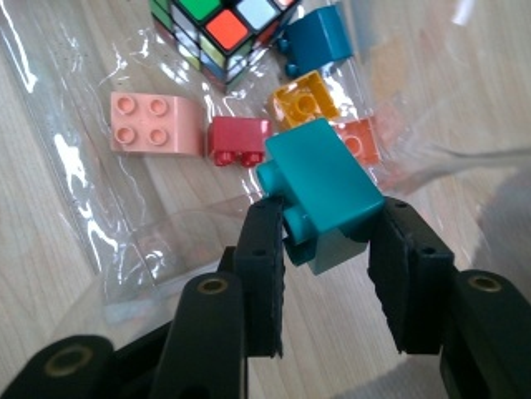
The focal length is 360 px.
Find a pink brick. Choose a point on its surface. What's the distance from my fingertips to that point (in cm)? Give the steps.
Where the fingertips would meet: at (326, 220), depth ≈ 11.2 cm
Pink brick: at (155, 120), depth ≈ 19.5 cm
Ahead = object depth − fingertip depth = 19.5 − 11.2 = 8.3 cm
Right of the fingertips ≈ -8.6 cm
Down from the fingertips ≈ -4.9 cm
Distance = √(ahead² + right² + down²) = √(8.3² + (-8.6)² + (-4.9)²) = 12.9 cm
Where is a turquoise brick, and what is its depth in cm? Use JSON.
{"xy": [312, 173], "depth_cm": 9.3}
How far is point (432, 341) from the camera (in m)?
0.077
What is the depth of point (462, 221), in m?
0.273
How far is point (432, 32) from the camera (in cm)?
26.7
